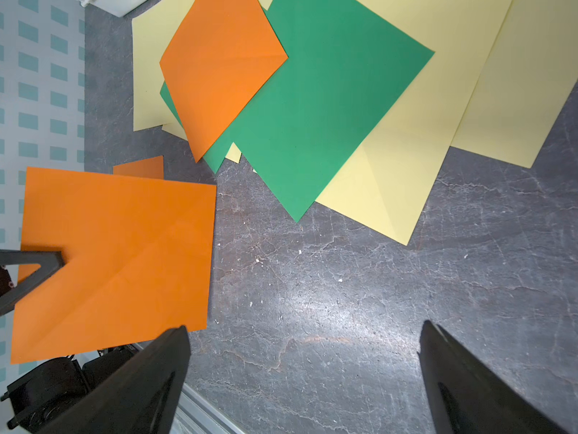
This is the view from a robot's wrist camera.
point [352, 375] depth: 24.3 centimetres
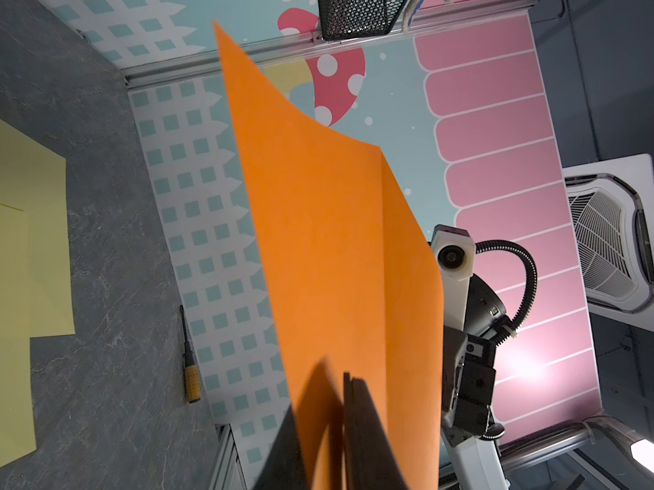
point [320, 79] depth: 67.9 centimetres
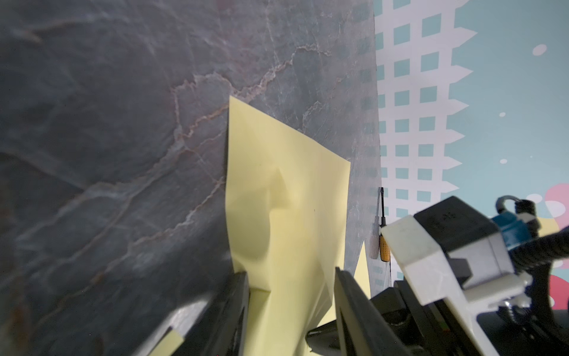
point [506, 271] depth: 9.6 centimetres
